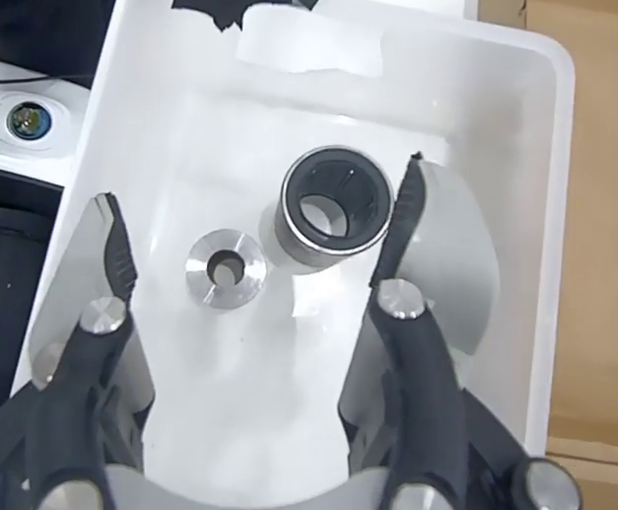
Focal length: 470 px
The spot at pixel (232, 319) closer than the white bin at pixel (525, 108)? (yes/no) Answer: No
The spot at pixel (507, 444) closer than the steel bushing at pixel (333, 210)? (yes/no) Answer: Yes
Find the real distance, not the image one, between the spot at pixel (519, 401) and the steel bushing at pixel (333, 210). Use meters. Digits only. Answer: 0.117
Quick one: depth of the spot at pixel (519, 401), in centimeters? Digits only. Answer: 19.3
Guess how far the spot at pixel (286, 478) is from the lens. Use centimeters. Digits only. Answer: 26.7
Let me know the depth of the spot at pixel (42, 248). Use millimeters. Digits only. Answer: 566
